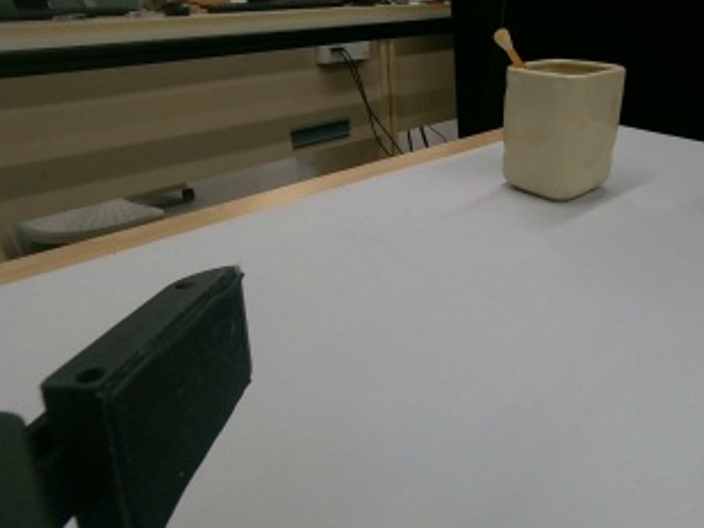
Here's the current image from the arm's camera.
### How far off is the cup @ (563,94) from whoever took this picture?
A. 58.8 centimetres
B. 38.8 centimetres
B

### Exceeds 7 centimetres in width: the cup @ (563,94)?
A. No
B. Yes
B

